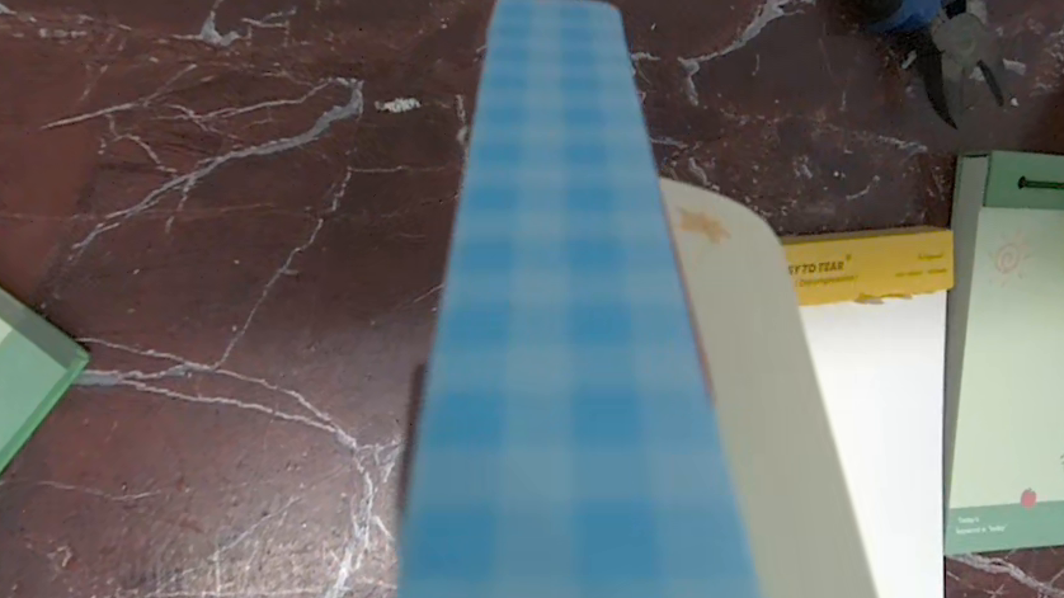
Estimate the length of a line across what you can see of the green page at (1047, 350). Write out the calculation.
True size ≈ 14.3 cm
Edge pixels: (1042, 546), (1053, 158)
Size in the image = √((1053 - 1042)² + (546 - 158)²) = 388 px
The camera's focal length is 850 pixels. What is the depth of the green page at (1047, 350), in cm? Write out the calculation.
Distance = focal length · true size / size in the image = 850 · 14.3 / 388 = 31.3 cm
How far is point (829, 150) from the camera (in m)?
0.311
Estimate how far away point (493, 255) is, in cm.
6.2
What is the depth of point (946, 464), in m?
0.322
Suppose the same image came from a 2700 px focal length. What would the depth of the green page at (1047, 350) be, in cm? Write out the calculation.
Distance = focal length · true size / size in the image = 2700 · 14.3 / 388 = 99.5 cm
